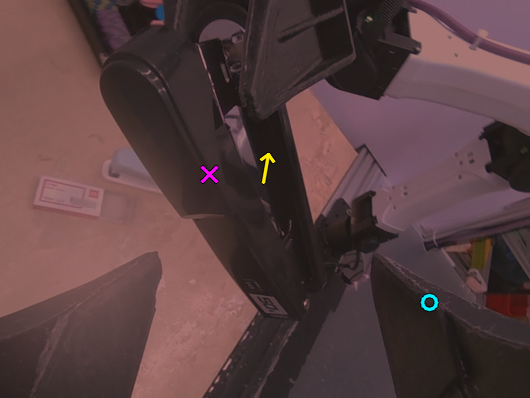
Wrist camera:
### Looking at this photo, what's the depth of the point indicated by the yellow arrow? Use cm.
about 16.9 cm

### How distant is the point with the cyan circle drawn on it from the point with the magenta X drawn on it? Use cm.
about 7.8 cm

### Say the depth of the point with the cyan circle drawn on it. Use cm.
about 8.9 cm

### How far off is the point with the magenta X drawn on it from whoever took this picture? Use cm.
about 12.2 cm

